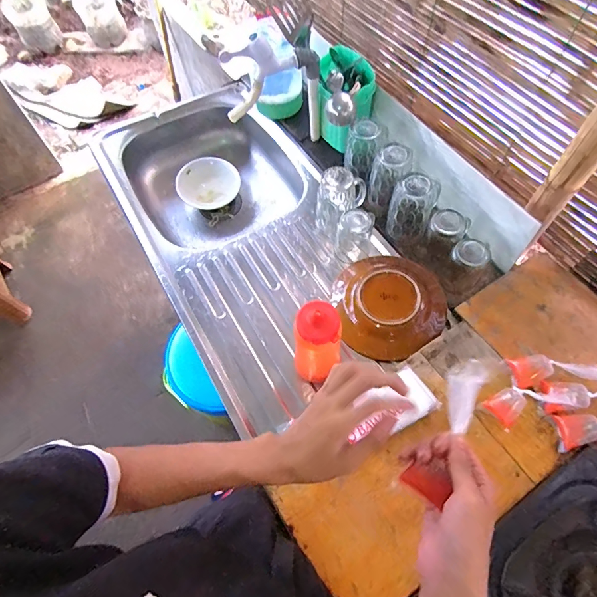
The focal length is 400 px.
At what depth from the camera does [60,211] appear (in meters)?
2.00

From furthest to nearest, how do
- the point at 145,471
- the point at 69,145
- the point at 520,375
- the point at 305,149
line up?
the point at 69,145 > the point at 305,149 > the point at 520,375 > the point at 145,471

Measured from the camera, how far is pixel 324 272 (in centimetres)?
80.2

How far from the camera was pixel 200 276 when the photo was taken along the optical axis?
809mm

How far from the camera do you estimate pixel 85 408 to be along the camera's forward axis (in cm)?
157.7

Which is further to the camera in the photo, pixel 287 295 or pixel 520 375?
pixel 287 295

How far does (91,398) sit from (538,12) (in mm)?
1748

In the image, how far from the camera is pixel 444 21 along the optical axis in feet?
2.45

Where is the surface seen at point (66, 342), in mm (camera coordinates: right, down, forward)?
(-940, 177, 1631)

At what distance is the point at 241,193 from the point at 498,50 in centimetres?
63.0

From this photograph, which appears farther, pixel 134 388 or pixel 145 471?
pixel 134 388

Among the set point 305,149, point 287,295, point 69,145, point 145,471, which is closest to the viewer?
point 145,471

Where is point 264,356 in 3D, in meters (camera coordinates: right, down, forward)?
(-0.059, 0.101, 0.697)

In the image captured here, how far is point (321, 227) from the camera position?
33.84 inches

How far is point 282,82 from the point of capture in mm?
997

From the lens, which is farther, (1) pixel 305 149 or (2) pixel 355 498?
(1) pixel 305 149

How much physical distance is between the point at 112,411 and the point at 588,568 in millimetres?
1536

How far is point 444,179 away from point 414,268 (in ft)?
0.60

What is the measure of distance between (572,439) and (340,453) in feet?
1.36

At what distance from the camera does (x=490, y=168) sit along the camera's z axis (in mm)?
822

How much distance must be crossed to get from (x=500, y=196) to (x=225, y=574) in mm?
669

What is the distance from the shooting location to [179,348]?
120.8 cm

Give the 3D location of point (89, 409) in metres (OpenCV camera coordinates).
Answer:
(-0.820, 0.434, 1.576)
